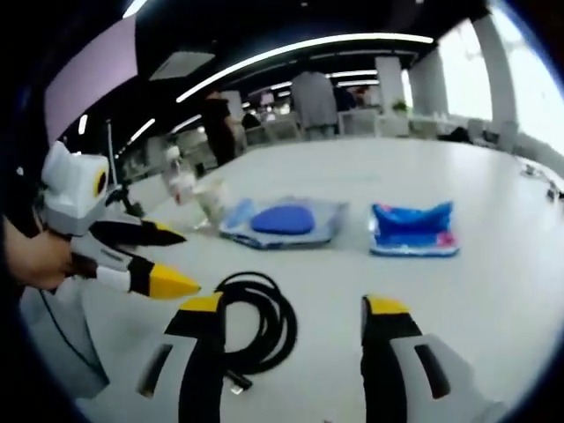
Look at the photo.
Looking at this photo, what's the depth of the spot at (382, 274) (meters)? around 0.182 meters
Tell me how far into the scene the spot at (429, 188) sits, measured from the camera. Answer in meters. around 0.320 meters
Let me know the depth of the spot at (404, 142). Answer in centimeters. around 71.5 centimeters
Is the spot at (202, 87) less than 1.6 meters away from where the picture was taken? no
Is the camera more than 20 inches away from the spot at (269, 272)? no
